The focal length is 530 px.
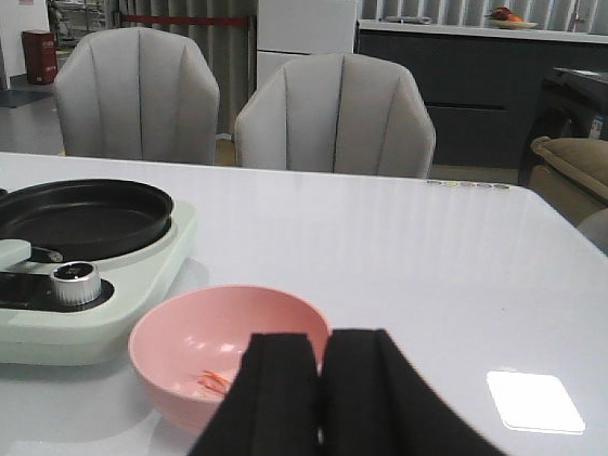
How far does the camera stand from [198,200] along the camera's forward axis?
0.752 meters

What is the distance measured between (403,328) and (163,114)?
1447 millimetres

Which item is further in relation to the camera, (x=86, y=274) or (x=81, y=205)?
(x=81, y=205)

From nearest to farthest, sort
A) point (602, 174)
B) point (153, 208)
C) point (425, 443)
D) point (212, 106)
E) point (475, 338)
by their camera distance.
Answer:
point (425, 443)
point (475, 338)
point (153, 208)
point (602, 174)
point (212, 106)

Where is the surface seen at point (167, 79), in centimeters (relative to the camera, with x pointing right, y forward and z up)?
(-43.7, 171.4, 47.5)

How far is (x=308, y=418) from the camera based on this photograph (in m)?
0.081

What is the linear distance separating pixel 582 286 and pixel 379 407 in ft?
1.867

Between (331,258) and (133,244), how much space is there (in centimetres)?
23.3

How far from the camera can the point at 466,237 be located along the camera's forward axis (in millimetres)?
682

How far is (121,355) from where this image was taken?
1.371 ft

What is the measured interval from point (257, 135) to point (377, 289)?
31.84 inches

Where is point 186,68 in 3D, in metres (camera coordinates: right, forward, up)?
(-0.369, 1.689, 0.502)

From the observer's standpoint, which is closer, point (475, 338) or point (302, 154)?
point (475, 338)

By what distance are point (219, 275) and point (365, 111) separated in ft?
2.837

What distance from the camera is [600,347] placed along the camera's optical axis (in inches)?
18.58

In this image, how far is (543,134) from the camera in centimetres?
202.6

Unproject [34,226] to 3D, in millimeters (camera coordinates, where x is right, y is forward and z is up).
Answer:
(-251, 502, 1)

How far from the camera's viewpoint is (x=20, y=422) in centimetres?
35.5

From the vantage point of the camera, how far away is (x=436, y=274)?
0.582m

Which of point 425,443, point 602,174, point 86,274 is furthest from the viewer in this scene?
point 602,174

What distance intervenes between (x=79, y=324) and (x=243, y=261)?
0.798ft

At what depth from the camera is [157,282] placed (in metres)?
0.416

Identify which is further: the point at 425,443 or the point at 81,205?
the point at 81,205
